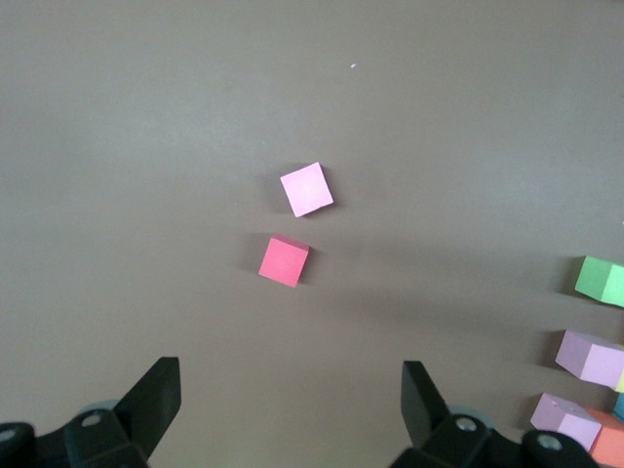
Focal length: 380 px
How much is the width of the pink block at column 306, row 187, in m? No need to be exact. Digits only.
0.06
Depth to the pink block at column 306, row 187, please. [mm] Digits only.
550
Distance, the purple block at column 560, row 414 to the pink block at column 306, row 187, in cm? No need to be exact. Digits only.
55
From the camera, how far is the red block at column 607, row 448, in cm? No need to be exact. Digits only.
60
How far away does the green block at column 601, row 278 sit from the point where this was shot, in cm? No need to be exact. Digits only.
57
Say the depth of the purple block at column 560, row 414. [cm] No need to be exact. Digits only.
60
